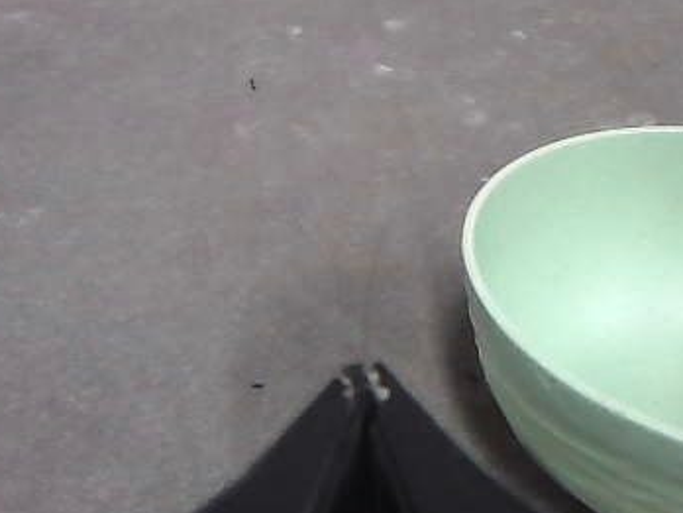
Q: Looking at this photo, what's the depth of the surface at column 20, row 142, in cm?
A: Its depth is about 46.4 cm.
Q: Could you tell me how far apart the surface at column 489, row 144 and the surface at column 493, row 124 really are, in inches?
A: 0.8 in
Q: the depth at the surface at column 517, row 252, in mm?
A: Estimated at 281 mm.
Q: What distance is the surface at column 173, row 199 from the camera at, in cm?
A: Close to 41.4 cm.
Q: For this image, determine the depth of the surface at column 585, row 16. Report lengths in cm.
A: Approximately 59.5 cm.
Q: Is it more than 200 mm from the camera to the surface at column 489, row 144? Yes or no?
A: yes
